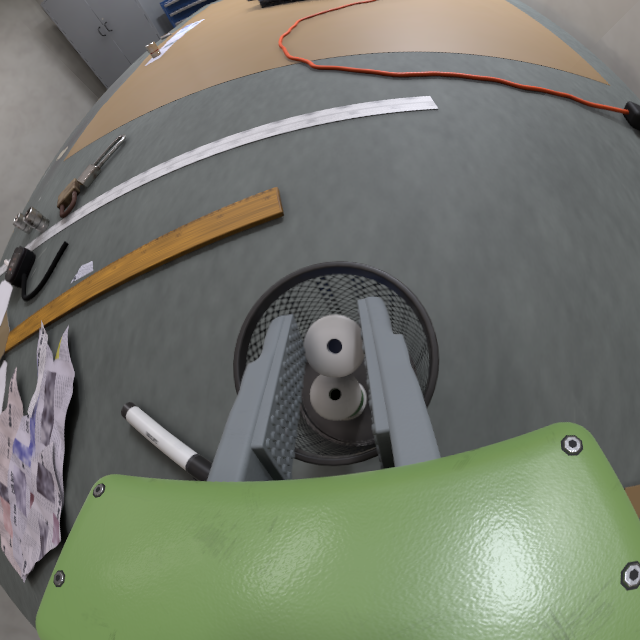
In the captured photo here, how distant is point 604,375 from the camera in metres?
0.159

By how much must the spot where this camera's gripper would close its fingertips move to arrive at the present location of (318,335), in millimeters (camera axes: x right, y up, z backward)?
(-6, -10, 11)

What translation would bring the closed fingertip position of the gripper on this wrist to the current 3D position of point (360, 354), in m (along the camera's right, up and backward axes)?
(0.012, -0.018, 0.015)

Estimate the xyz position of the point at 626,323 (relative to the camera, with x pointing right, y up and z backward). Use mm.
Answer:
(258, -3, -163)

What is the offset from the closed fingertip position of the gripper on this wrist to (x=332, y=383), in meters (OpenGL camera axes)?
(0.001, -0.037, -0.015)

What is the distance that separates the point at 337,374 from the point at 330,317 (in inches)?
1.00

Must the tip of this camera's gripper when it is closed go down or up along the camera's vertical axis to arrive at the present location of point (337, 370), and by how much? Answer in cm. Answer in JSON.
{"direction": "down", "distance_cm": 2.6}

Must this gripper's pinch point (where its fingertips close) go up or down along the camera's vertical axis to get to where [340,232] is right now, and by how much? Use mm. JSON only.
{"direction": "up", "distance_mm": 70}

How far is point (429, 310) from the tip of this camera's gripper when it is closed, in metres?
0.097

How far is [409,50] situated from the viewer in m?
0.339

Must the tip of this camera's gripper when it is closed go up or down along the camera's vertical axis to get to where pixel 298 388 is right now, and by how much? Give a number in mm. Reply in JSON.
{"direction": "down", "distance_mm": 29}

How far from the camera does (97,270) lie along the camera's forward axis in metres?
0.315

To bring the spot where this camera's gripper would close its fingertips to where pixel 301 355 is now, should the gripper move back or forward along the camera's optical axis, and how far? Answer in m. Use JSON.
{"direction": "back", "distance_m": 0.019}

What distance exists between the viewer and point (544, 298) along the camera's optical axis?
19.0cm

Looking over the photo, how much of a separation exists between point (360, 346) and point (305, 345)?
0.024m

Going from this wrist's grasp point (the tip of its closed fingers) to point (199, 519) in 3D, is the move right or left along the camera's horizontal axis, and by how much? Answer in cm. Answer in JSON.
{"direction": "left", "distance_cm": 2.6}

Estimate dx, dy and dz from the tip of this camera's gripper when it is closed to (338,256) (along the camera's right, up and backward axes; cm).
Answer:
(1.0, 4.7, -9.3)

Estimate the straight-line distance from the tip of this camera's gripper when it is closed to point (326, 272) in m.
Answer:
0.023

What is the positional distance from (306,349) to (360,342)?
0.024 metres

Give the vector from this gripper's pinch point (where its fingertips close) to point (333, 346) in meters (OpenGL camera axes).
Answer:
(0.001, -0.015, 0.007)
